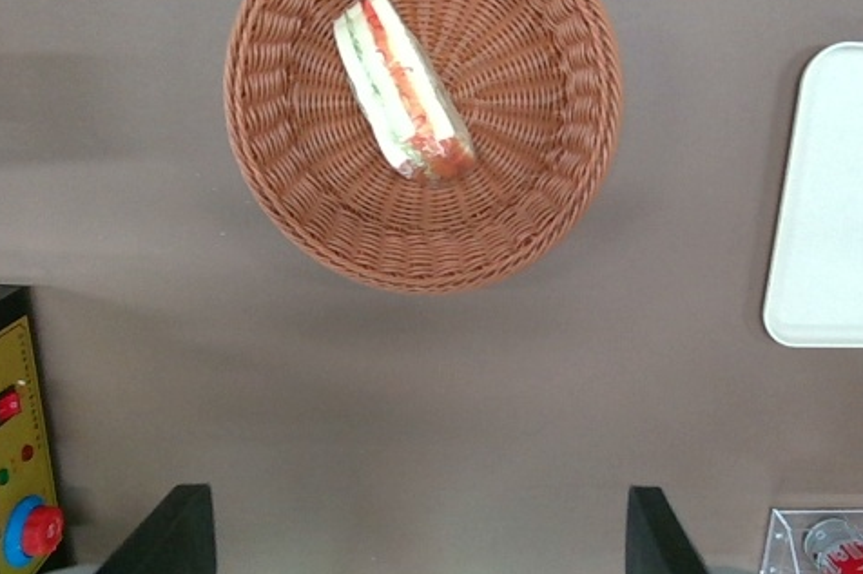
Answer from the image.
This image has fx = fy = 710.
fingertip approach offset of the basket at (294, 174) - 0.41 meters
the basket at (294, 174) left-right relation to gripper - left
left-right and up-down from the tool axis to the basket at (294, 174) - 0.13 meters to the left, then 0.06 meters up
